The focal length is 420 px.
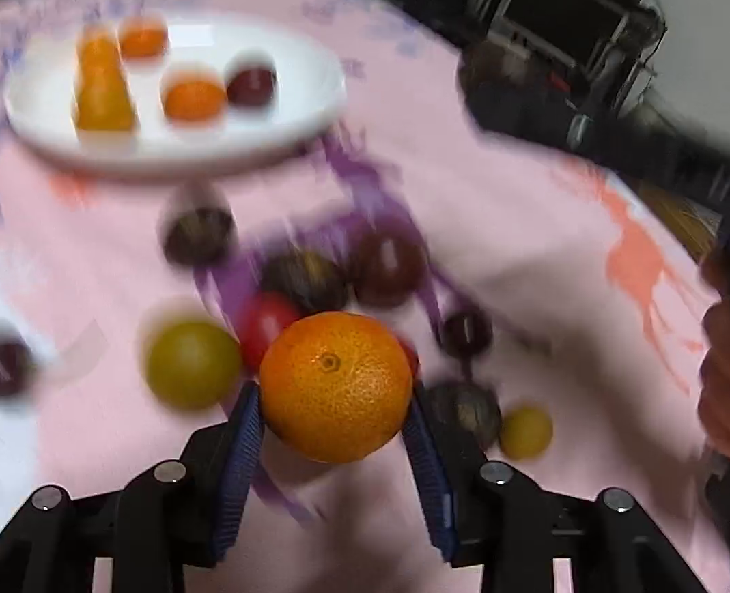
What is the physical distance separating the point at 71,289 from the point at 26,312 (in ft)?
0.08

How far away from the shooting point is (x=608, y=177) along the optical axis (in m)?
0.41

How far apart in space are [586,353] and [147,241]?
255mm

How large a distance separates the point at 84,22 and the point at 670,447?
2.100 feet

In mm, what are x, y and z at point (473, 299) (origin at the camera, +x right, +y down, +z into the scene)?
(61, 2, 230)

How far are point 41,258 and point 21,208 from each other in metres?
0.04

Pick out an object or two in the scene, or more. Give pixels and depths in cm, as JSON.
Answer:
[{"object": "yellow-green fruit", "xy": [193, 363], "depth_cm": 12.9}]

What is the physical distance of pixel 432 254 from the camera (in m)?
0.24

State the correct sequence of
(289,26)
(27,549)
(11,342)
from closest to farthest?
(27,549) < (11,342) < (289,26)

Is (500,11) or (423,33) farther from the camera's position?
(500,11)

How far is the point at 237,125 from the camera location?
0.837 ft

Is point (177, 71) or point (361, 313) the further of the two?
point (177, 71)

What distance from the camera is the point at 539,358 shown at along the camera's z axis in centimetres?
21.9

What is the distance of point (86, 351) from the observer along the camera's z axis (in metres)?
0.14

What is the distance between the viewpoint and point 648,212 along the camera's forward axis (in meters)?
0.40

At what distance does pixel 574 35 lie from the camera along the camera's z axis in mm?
1102

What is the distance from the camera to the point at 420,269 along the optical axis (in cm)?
19.5

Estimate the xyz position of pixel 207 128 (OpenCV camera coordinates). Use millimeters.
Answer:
(-100, -109, 242)
